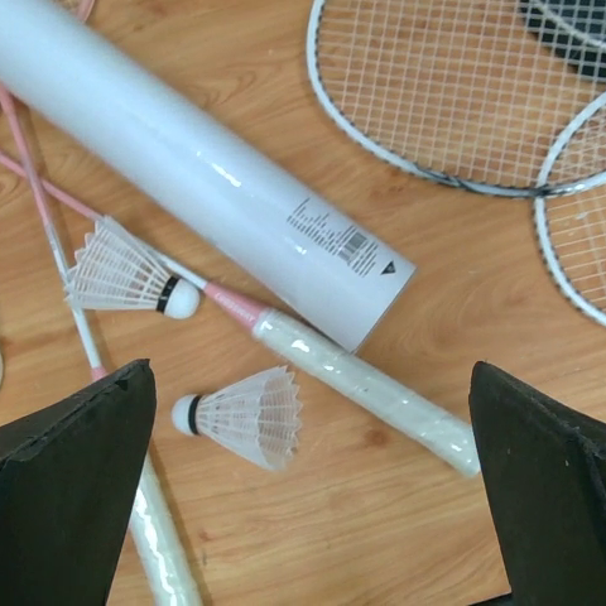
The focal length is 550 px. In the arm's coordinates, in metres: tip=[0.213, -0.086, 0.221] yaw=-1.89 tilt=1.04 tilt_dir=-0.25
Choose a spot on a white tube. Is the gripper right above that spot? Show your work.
White tube: pixel (335, 272)
Spot straight below the gripper: (349, 380)
Error right in the image ≈ -0.006 m
Error up in the image ≈ 0.058 m
Image right, in the arm's axes = (cos(yaw), sin(yaw)) = (cos(-1.89), sin(-1.89)) = (-0.314, -0.949)
Image up, in the arm's axes = (-sin(yaw), cos(yaw)) = (0.949, -0.314)
Move = error right × image right + error up × image up = -0.006 × (-0.314, -0.949) + 0.058 × (0.949, -0.314) = (0.057, -0.013) m
Goal = tip + move = (0.213, -0.086) + (0.057, -0.013) = (0.270, -0.099) m
Distance to move = √(0.057² + (-0.013)²) = 0.058 m
Lined up (within 0.02 m)? 0.058 ≥ 0.02, so no
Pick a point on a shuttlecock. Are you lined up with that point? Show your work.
Shuttlecock: pixel (245, 415)
Spot straight below the gripper: (349, 380)
Error right in the image ≈ -0.057 m
Error up in the image ≈ -0.021 m
Image right, in the arm's axes = (cos(yaw), sin(yaw)) = (cos(-1.89), sin(-1.89)) = (-0.314, -0.949)
Image up, in the arm's axes = (-sin(yaw), cos(yaw)) = (0.949, -0.314)
Move = error right × image right + error up × image up = -0.057 × (-0.314, -0.949) + (-0.021) × (0.949, -0.314) = (-0.002, 0.061) m
Goal = tip + move = (0.213, -0.086) + (-0.002, 0.061) = (0.211, -0.025) m
Distance to move = √((-0.002)² + 0.061²) = 0.061 m
Lined up (within 0.02 m)? 0.061 ≥ 0.02, so no
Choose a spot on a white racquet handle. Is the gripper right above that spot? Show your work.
White racquet handle: pixel (152, 527)
Spot straight below the gripper: (349, 380)
Error right in the image ≈ -0.124 m
Error up in the image ≈ -0.093 m
Image right, in the arm's axes = (cos(yaw), sin(yaw)) = (cos(-1.89), sin(-1.89)) = (-0.314, -0.949)
Image up, in the arm's axes = (-sin(yaw), cos(yaw)) = (0.949, -0.314)
Move = error right × image right + error up × image up = -0.124 × (-0.314, -0.949) + (-0.093) × (0.949, -0.314) = (-0.049, 0.147) m
Goal = tip + move = (0.213, -0.086) + (-0.049, 0.147) = (0.164, 0.061) m
Distance to move = √((-0.049)² + 0.147²) = 0.155 m
Lined up (within 0.02 m)? 0.155 ≥ 0.02, so no
